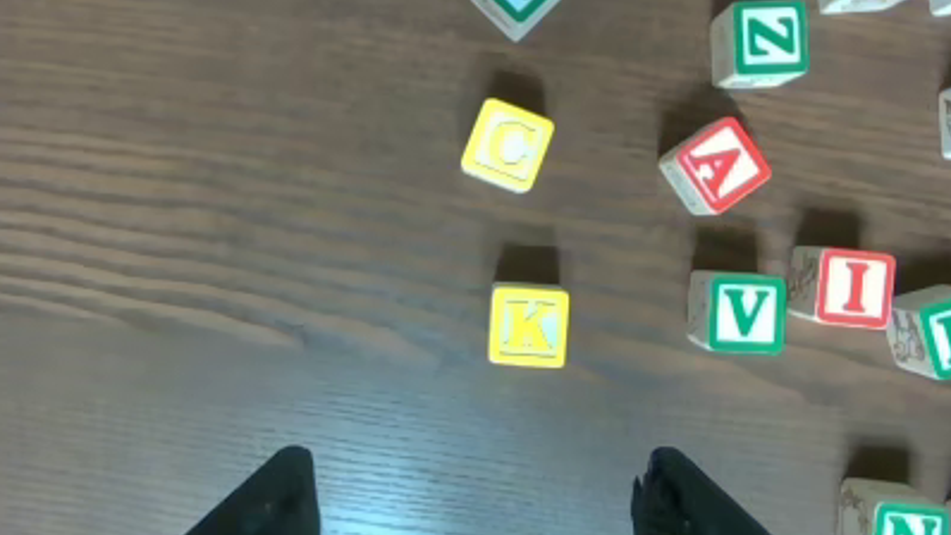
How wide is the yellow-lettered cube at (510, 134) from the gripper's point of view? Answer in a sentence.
To fit around the yellow-lettered cube at (510, 134), the fingers should spread 0.028 metres.
